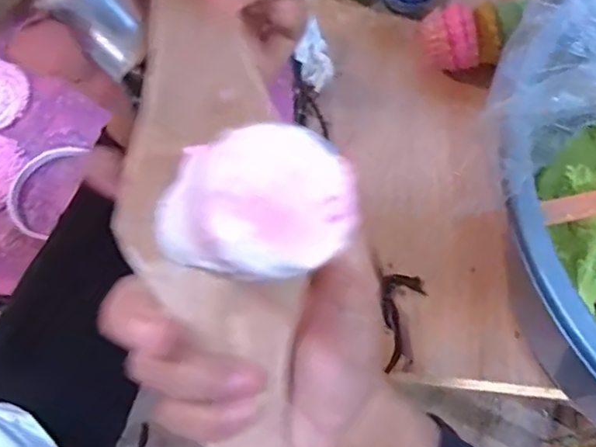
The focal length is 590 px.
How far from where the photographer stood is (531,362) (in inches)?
18.21

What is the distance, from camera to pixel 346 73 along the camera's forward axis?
59.9 centimetres

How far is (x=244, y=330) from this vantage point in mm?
223

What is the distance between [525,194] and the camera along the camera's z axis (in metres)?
0.330

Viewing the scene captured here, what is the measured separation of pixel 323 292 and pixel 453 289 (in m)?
0.291

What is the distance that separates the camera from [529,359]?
46.3 centimetres

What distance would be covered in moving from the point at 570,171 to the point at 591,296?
0.340 feet

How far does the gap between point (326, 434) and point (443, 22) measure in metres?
0.434

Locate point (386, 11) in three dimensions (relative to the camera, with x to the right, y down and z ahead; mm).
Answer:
(98, -227, 618)

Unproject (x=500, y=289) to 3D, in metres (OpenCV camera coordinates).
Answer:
(0.176, 0.057, 0.491)

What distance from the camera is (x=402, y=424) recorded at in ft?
0.821

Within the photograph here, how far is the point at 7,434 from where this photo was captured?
12.64 inches

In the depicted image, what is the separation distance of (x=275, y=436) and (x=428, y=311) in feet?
0.918

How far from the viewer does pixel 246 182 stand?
11.3cm

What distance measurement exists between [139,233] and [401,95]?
41.9 cm

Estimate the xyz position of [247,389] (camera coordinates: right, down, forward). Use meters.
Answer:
(-0.017, 0.059, 0.213)

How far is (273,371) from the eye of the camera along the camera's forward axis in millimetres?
226
